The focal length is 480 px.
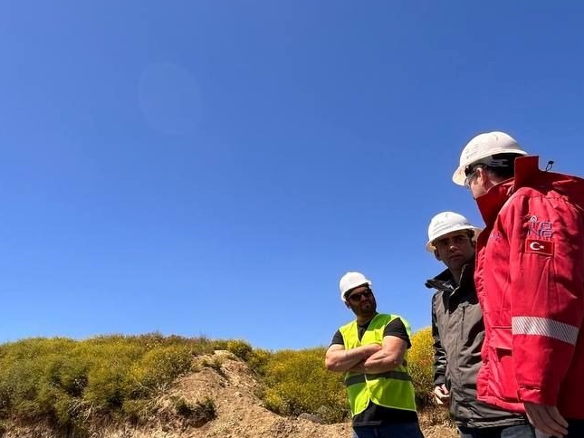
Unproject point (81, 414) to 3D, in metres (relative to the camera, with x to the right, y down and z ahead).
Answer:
(-7.43, 6.87, 16.03)

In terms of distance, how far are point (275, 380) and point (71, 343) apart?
394 inches

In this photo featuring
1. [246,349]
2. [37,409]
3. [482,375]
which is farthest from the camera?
[246,349]

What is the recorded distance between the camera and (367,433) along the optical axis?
3.42 metres

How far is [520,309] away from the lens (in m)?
1.76

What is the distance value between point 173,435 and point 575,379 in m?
15.9

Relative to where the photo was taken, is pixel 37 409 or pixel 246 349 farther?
pixel 246 349

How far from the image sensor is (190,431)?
15.5 meters

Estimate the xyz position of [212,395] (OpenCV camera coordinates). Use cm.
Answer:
(-289, 618, 1662)

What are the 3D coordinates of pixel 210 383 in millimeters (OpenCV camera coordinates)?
(-3068, 5995, 17254)

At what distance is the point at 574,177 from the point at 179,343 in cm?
2052

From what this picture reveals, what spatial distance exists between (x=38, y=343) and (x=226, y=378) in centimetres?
959

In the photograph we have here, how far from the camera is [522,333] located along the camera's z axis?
5.67ft

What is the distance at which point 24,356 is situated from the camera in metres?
19.6

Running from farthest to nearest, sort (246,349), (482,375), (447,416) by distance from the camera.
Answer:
1. (246,349)
2. (447,416)
3. (482,375)

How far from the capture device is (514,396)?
6.23 ft

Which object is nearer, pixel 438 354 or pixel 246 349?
pixel 438 354

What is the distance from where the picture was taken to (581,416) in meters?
1.74

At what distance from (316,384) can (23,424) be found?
10309 mm

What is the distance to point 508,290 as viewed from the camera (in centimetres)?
200

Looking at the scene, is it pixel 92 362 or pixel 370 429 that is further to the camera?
pixel 92 362

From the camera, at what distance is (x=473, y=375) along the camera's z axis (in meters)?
2.66

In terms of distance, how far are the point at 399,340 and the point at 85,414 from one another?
15988 mm
